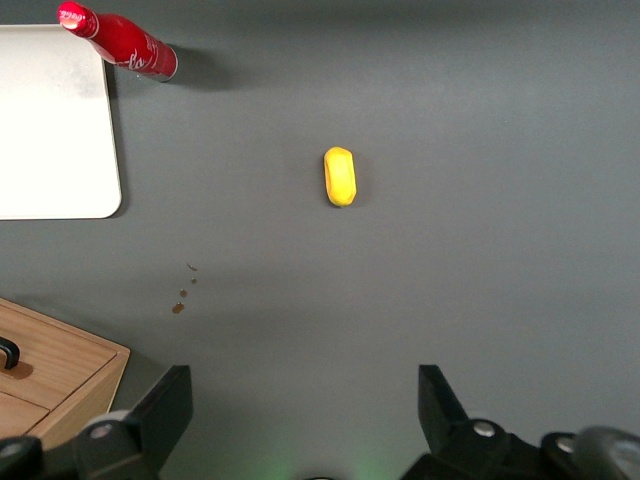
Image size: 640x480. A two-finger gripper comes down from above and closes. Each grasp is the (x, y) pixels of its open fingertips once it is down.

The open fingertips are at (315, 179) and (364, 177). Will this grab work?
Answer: Yes

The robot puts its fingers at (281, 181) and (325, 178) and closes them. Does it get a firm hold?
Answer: No

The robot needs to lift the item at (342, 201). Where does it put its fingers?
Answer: [[318, 178], [360, 173]]

